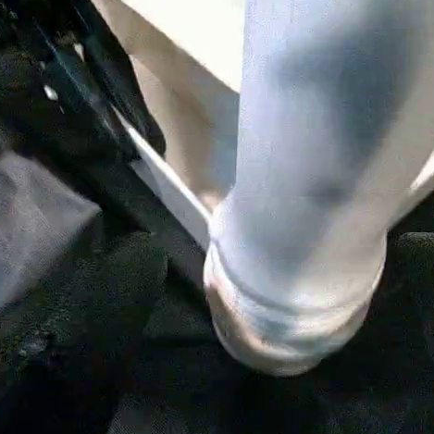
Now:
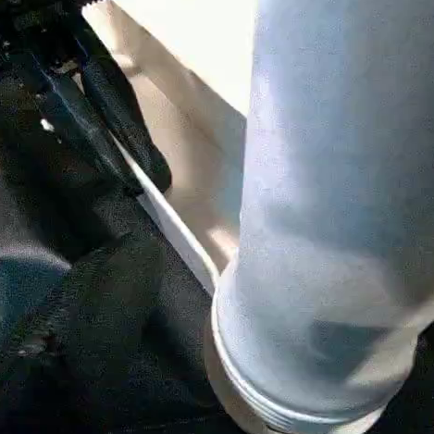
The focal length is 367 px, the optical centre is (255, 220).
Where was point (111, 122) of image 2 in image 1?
[110, 92]
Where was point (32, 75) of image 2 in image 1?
[36, 45]
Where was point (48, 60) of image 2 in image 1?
[51, 32]
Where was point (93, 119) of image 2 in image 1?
[93, 88]
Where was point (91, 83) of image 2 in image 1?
[92, 55]
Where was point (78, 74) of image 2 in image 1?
[79, 46]
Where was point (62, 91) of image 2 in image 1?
[65, 61]
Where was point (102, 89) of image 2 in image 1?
[103, 59]
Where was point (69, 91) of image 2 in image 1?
[72, 61]
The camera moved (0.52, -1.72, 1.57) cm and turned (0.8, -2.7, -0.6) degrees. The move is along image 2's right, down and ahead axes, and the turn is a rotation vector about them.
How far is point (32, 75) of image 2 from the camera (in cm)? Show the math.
Match in image 1: (36, 45)
Lens distortion: small
Without the rotation = (36, 45) rotated by (-0.8, 2.7, 0.6) degrees = (62, 54)
Disparity in x = 62 - 32 = 30 px
Pixels from centre = 62 - 255 = -193 px
Depth = (focal length · move right - pixels from centre · move ahead) / disparity = (367 · 0.52 - (-193) · 1.57) / 30 = (190.84 - (-303.01)) / 30 = 493.85 / 30 = 16.5 cm
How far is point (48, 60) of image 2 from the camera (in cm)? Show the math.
Match in image 1: (51, 32)
Lens distortion: small
Without the rotation = (51, 32) rotated by (-0.8, 2.7, 0.6) degrees = (76, 41)
Disparity in x = 76 - 48 = 28 px
Pixels from centre = 76 - 255 = -179 px
Depth = (focal length · move right - pixels from centre · move ahead) / disparity = (367 · 0.52 - (-179) · 1.57) / 28 = (190.84 - (-281.03)) / 28 = 471.87 / 28 = 16.9 cm
